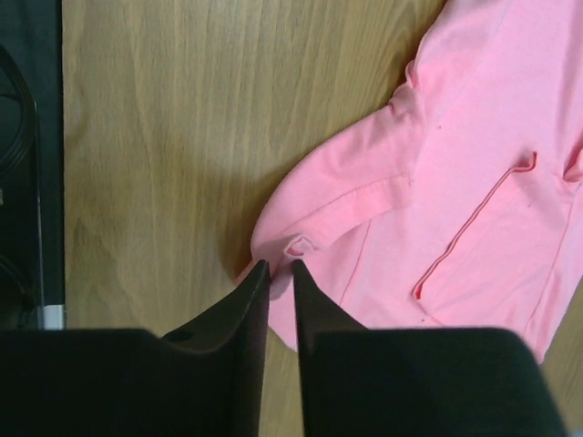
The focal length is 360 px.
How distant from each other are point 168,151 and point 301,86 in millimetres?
87

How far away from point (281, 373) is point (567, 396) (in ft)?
1.439

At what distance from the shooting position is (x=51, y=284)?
0.200 meters

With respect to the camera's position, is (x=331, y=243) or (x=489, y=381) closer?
(x=489, y=381)

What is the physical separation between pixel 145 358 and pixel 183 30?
0.191m

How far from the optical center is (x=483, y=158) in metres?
0.281

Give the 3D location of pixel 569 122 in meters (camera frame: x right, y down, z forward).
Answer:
(0.237, -0.085, 0.305)

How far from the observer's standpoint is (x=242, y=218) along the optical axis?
230 millimetres

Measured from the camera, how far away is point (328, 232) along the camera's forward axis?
233 mm

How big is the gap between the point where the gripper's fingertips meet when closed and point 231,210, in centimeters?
8.8

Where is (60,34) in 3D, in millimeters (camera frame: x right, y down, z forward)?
(-110, -88, 168)

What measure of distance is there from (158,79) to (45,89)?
0.053 metres

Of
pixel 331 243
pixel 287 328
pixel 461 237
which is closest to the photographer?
pixel 331 243

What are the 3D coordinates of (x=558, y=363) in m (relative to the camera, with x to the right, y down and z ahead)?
(0.329, 0.176, 0.441)

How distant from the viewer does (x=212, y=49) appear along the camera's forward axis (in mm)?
193

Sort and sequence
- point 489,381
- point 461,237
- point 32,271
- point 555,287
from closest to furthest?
1. point 489,381
2. point 32,271
3. point 461,237
4. point 555,287

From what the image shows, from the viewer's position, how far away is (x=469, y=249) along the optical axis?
12.04 inches

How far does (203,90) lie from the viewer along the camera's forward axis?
198mm

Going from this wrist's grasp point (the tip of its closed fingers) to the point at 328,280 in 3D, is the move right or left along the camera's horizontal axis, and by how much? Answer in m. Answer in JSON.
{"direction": "right", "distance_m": 0.031}

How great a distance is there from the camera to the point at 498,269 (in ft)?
1.075

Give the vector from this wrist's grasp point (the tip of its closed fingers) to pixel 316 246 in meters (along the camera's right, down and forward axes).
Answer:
(0.020, -0.003, 0.082)

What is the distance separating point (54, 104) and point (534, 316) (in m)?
0.446

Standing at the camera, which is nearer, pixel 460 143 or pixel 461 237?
pixel 460 143

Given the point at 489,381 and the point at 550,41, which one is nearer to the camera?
the point at 489,381

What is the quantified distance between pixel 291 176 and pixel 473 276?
0.662 ft

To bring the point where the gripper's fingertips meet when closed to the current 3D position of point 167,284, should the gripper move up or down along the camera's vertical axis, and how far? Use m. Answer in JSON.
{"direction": "down", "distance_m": 0.021}

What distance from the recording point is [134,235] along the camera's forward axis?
210 millimetres
